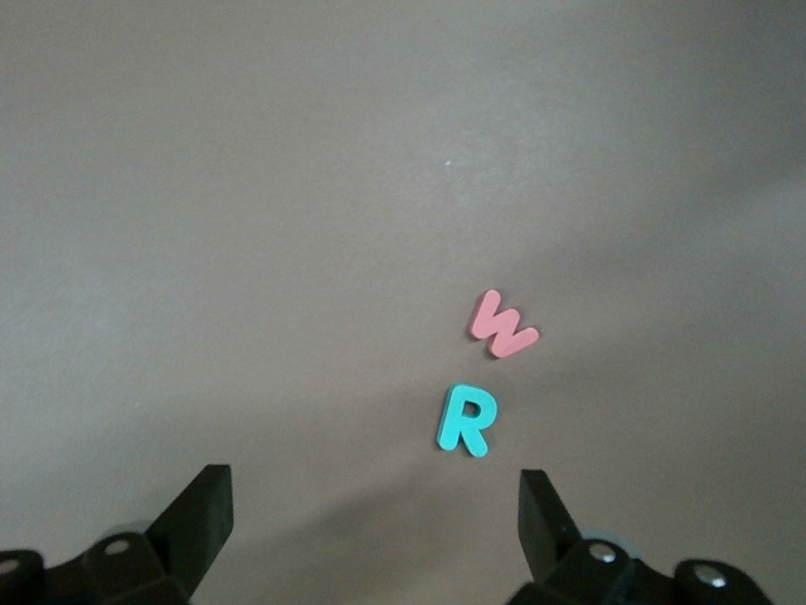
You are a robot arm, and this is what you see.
right of the claw: the blue letter? Format: JSON
Answer: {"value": true}
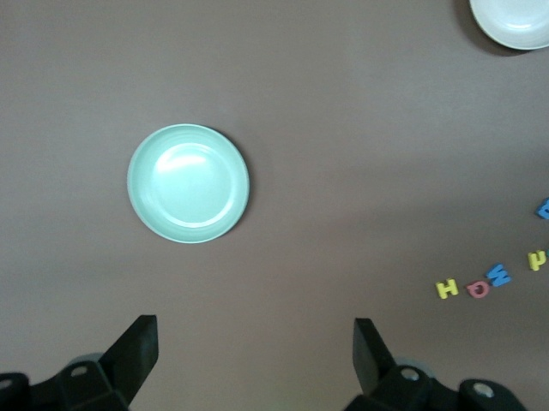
right of the claw: the pale mint green round plate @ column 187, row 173? Format: JSON
Answer: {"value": false}
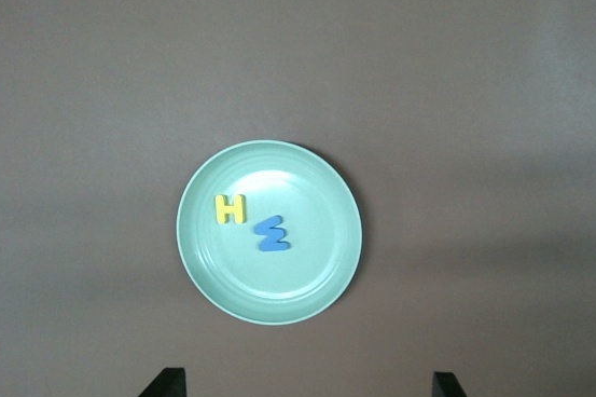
right of the claw: the yellow letter? Format: JSON
Answer: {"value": false}
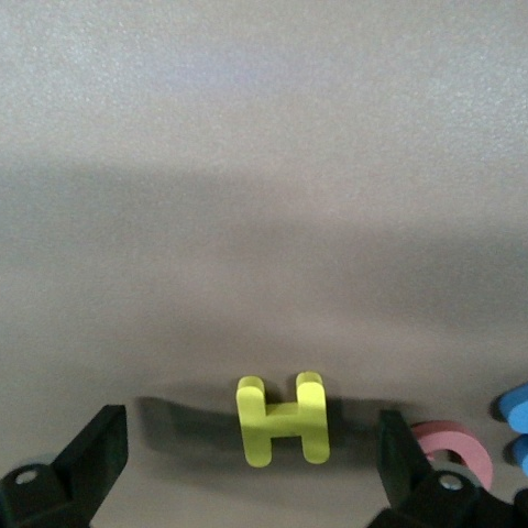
right of the claw: the yellow letter? Format: JSON
Answer: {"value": true}
